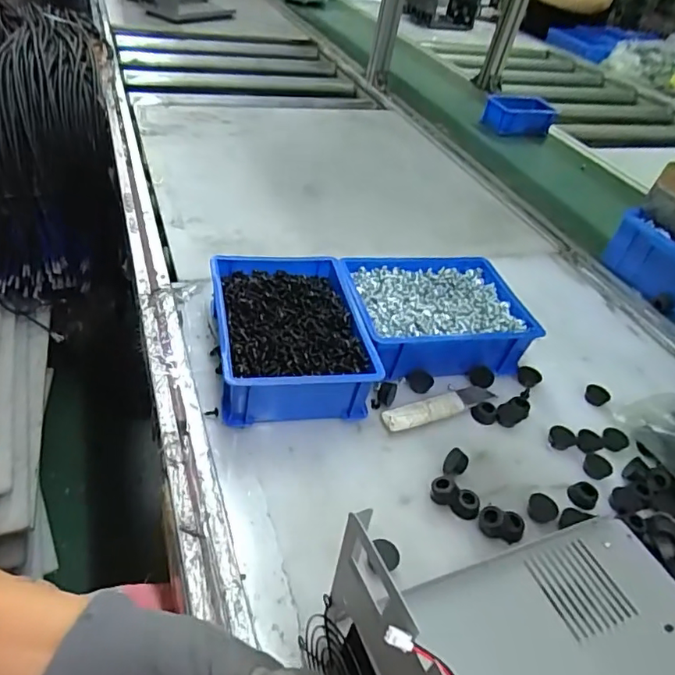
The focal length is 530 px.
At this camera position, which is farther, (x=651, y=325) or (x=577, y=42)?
(x=577, y=42)

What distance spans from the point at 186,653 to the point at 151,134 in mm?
869

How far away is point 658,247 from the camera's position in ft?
2.488

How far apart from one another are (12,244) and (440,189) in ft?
2.601

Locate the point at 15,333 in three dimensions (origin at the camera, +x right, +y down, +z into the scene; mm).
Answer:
(-655, -8, 1012)

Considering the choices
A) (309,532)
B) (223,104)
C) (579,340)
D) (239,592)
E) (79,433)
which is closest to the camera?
(239,592)

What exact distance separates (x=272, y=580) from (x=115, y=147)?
0.766 metres

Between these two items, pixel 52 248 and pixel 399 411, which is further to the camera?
pixel 52 248

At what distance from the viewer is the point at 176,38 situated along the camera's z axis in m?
1.422

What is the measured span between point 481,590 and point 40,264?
3.201 ft

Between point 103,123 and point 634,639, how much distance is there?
1056mm

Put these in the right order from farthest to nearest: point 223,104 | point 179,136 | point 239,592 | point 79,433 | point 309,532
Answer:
point 79,433 > point 223,104 > point 179,136 > point 309,532 > point 239,592

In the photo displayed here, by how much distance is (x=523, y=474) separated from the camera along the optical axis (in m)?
0.508

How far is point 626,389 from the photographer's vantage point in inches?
24.44

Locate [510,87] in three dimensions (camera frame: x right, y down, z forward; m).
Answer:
(0.512, -0.749, 1.639)

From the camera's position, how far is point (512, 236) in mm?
847

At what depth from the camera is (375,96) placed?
52.06 inches

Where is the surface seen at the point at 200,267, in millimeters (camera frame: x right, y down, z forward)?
(-179, -91, 670)

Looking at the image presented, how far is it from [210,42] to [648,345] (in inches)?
52.72

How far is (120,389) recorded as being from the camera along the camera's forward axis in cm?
126.4

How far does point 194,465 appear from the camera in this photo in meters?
0.443

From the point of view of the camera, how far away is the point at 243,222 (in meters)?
0.842

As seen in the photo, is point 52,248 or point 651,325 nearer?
point 651,325
